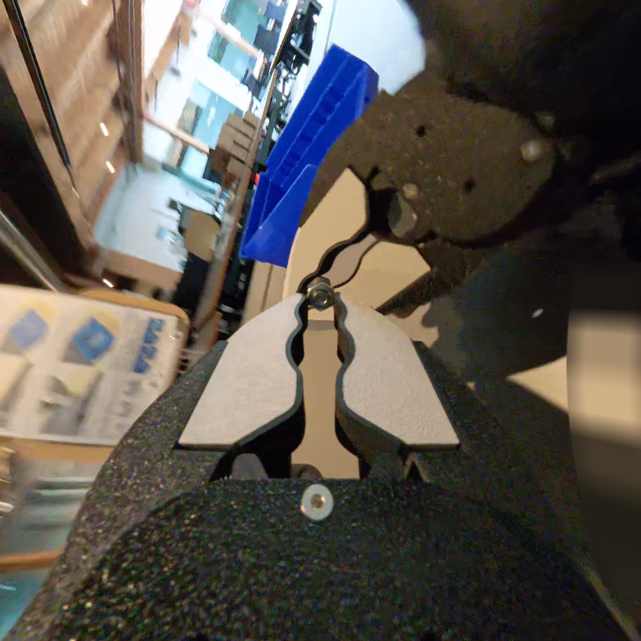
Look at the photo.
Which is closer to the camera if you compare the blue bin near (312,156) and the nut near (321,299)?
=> nut
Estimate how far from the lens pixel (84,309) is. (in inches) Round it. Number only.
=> 23
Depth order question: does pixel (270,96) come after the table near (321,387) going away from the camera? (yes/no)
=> yes
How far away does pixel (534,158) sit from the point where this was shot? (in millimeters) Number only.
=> 96
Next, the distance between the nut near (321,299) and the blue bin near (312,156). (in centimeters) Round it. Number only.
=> 49
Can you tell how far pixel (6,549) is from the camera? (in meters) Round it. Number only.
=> 4.87
